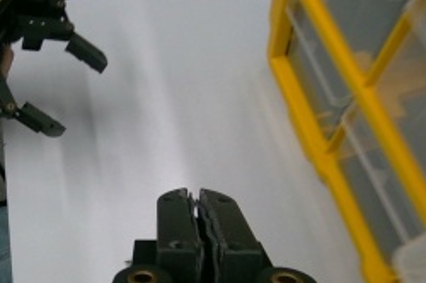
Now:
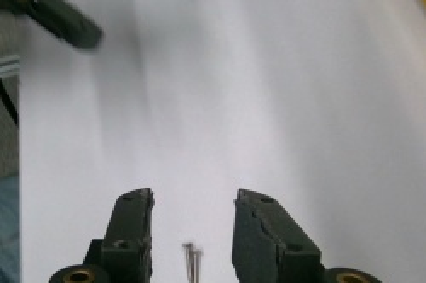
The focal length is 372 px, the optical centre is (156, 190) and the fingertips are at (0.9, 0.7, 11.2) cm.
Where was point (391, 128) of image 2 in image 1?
[259, 180]
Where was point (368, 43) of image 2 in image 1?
[247, 118]
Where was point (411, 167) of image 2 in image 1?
[269, 208]
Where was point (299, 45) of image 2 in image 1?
[203, 119]
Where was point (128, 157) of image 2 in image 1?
[86, 203]
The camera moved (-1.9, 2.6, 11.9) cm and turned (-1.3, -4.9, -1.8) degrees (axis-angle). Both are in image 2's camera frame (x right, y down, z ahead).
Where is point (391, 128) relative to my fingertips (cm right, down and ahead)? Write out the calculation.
Same point in image 1: (259, 180)
Lens distortion: small
With the camera's turn undone = (259, 180) rotated by (1.3, 4.9, 1.8) degrees = (295, 175)
Parallax in x = 295 - 391 = -96 px
Pixels from centre = 295 - 156 = 139 px
Depth = (focal length * move right - pixels from centre * move ahead) / parallax = (372 * (-1.9) - 139 * 11.9) / (-96) = (-706.8 - 1654.1) / (-96) = -2360.9 / (-96) = 24.6 cm
Right of the camera ~ 15.7 cm
Down from the camera ~ -4.1 cm
Offset = (right, down, depth) - fingertips = (15.7, -4.1, 24.6) - (0.9, 0.7, 11.2) = (14.8, -4.8, 13.4) cm
If I closed now, would that point be between the fingertips? no
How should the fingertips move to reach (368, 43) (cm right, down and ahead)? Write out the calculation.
Same point in image 1: (247, 118)
Lens distortion: small
With the camera's turn undone = (247, 118) rotated by (1.3, 4.9, 1.8) degrees = (284, 111)
Parallax in x = 284 - 368 = -84 px
Pixels from centre = 284 - 156 = 128 px
Depth = (focal length * move right - pixels from centre * move ahead) / parallax = (372 * (-1.9) - 128 * 11.9) / (-84) = (-706.8 - 1523.2) / (-84) = -2230 / (-84) = 26.5 cm
Right of the camera ~ 15.3 cm
Down from the camera ~ -10.6 cm
Offset = (right, down, depth) - fingertips = (15.3, -10.6, 26.5) - (0.9, 0.7, 11.2) = (14.4, -11.3, 15.3) cm
If I closed now, would that point be between the fingertips? no
